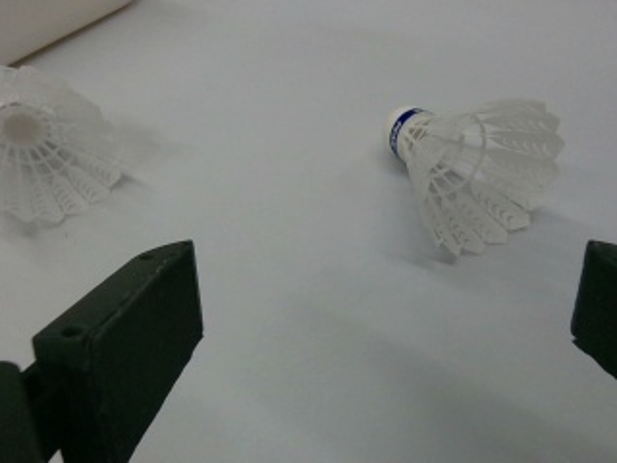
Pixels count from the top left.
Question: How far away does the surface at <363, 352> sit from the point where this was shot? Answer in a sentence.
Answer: The camera is separated from the surface at <363, 352> by 148 mm.

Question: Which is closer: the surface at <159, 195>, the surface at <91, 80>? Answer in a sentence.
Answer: Depth-wise, of the surface at <159, 195> and the surface at <91, 80>, the nearer is the surface at <159, 195>.

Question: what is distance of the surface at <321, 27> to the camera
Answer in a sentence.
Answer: The range from the camera to the surface at <321, 27> is 316 mm.

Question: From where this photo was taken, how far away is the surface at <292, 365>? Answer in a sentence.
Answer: The surface at <292, 365> has a depth from the camera of 150 mm.

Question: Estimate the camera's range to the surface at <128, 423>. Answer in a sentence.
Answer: The range from the camera to the surface at <128, 423> is 70 mm.

